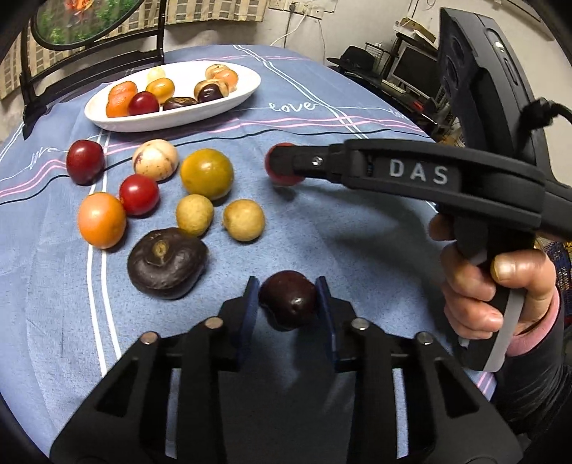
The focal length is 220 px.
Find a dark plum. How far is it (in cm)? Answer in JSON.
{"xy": [287, 298], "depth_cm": 10.7}
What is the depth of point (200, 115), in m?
0.191
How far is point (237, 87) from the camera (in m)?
0.279
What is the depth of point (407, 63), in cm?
99.9
